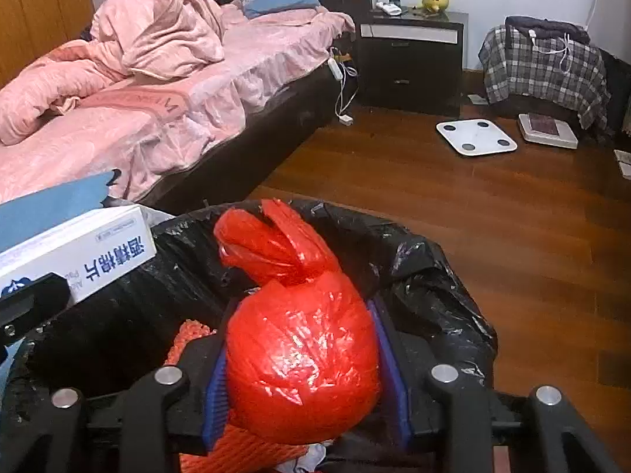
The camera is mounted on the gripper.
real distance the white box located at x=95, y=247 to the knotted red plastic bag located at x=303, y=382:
124 mm
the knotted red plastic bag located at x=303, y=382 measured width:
40 mm
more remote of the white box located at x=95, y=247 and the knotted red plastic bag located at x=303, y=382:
The white box
